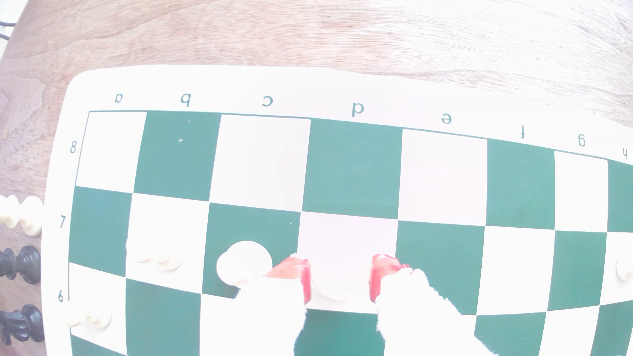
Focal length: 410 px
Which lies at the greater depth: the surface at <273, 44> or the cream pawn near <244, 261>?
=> surface at <273, 44>
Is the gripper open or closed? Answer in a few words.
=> It's open.
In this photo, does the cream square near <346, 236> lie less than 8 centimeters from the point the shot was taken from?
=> No.
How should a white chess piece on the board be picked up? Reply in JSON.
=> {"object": "white chess piece", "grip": "gentle pinch from both sides", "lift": "straight up", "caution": "avoid bumping nearby pieces"}
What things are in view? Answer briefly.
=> Chessboard, white and black chess pieces, wooden table, gripper fingers
